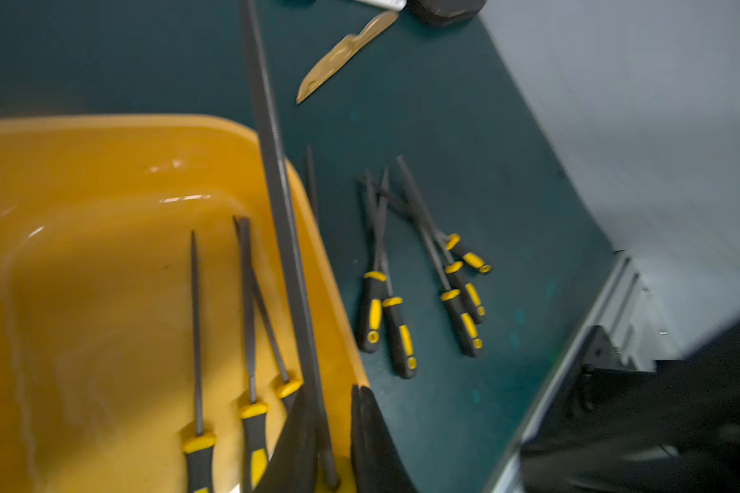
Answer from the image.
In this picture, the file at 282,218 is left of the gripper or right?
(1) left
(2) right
1
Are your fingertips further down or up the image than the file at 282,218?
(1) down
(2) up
1
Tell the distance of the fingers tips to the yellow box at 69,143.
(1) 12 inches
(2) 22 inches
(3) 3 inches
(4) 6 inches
4
